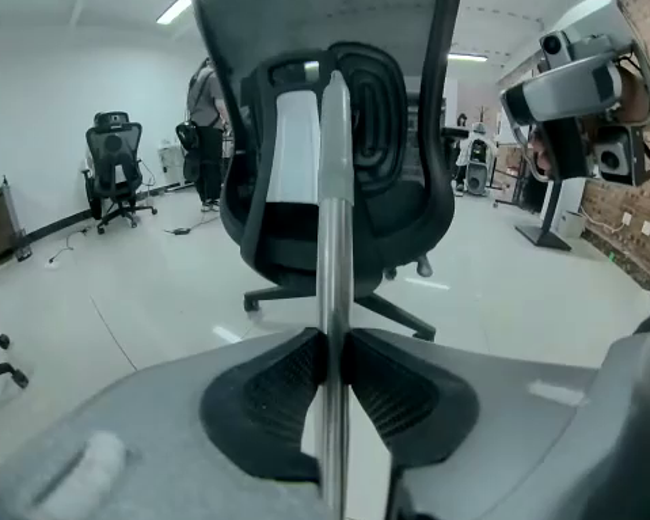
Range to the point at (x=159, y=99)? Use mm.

2052 millimetres

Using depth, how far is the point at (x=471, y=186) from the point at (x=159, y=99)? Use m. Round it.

4.90 metres

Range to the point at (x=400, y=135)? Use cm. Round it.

28 centimetres

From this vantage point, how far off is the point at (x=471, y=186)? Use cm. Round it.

244 centimetres

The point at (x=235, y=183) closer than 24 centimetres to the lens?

no

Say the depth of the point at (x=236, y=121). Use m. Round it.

0.34 metres

